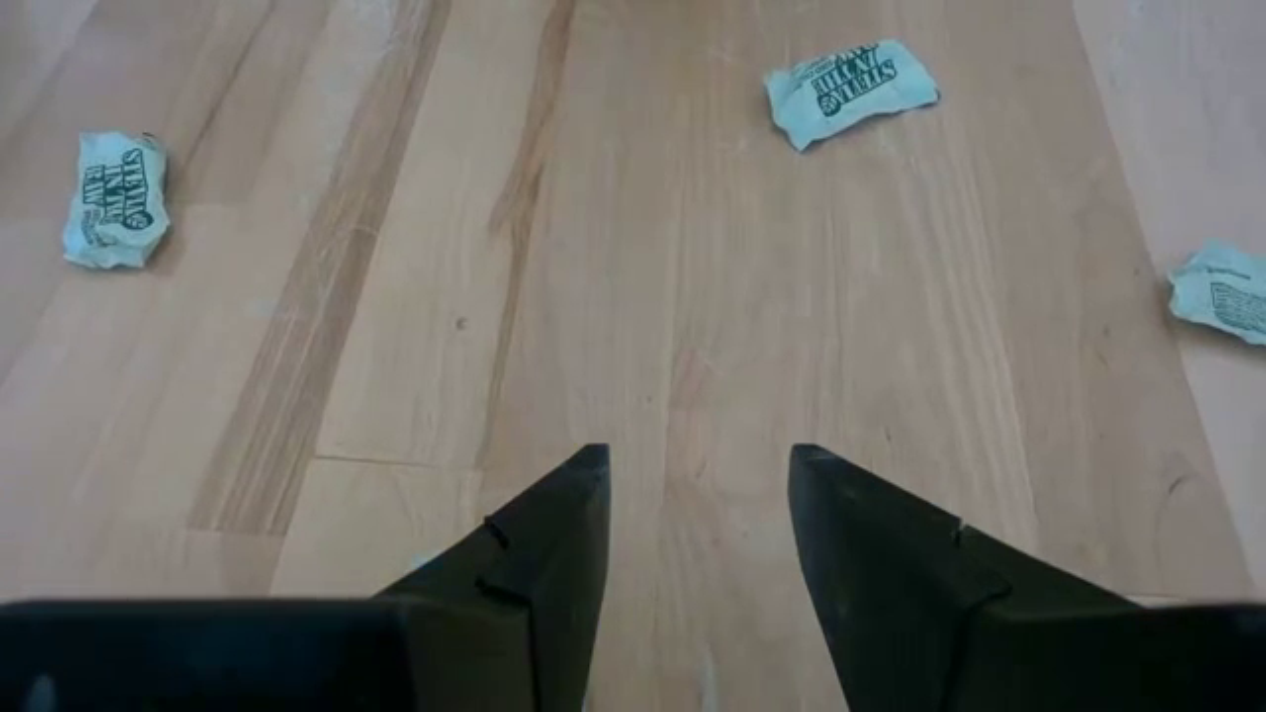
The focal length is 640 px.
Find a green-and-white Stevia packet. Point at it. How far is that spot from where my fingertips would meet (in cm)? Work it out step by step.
Where the fingertips would meet: pixel (698, 469), depth ≈ 10.9 cm
Green-and-white Stevia packet: pixel (115, 226), depth ≈ 19.5 cm
Ahead = object depth - fingertip depth = 19.5 - 10.9 = 8.6 cm
Right of the fingertips ≈ -17.1 cm
Down from the fingertips ≈ -6.0 cm
Straight-line distance = √(ahead² + right² + down²) = √(8.6² + (-17.1)² + (-6.0)²) = 20.1 cm
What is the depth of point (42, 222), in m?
0.20
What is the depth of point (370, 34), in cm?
23.7
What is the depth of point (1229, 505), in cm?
15.7
